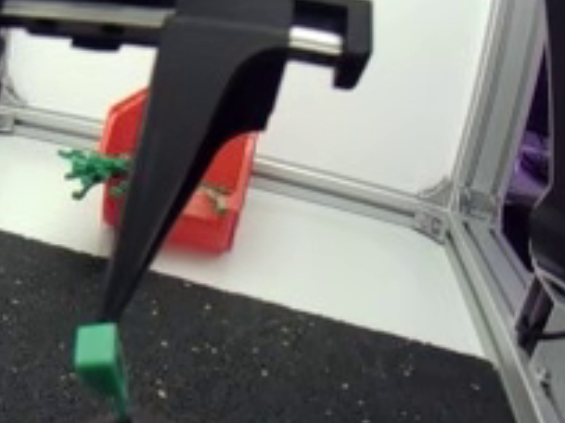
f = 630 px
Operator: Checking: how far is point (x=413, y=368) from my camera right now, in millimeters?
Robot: 483 millimeters.
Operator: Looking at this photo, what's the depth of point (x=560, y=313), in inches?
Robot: 18.6 inches.
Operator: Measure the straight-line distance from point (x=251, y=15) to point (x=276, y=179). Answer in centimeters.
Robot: 71.7 centimeters.
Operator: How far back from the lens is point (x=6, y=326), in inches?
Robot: 15.6 inches.
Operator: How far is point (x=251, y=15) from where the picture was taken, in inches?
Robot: 6.2 inches.
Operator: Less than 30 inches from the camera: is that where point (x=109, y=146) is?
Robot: Yes.
